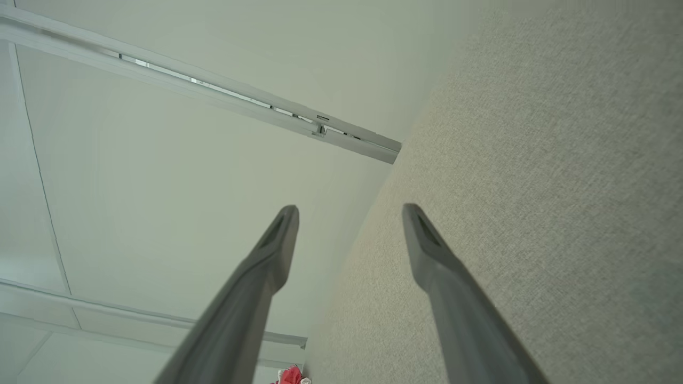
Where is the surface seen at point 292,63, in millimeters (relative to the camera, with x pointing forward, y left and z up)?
(652, 122, 318)

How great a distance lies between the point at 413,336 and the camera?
263 millimetres

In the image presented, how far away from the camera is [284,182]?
811 mm

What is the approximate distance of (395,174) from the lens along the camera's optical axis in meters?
0.439

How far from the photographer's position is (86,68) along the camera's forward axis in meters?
0.613

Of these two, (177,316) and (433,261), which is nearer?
(433,261)

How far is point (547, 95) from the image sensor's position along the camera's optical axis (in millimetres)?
194

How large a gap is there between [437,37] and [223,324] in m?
0.743

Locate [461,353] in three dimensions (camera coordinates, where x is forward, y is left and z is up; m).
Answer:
(0.061, -0.029, -0.038)

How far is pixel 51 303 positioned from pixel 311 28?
1.380 metres

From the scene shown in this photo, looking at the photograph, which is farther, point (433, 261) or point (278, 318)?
point (278, 318)

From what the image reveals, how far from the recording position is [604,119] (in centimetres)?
15.1

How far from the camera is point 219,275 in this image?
1.004 metres

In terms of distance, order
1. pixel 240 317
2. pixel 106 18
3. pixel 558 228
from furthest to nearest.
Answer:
pixel 106 18 > pixel 558 228 > pixel 240 317

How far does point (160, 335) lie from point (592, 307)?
4.703ft

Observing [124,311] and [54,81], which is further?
[124,311]

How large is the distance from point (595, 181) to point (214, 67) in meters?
0.752

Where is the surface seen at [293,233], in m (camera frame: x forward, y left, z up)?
(0.100, 0.018, -0.016)

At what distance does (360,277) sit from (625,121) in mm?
370

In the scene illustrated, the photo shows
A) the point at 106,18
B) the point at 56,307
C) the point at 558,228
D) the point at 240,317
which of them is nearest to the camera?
the point at 240,317

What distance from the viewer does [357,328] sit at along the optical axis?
15.26 inches

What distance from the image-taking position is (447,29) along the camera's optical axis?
619 mm

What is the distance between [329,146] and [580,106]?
0.624m
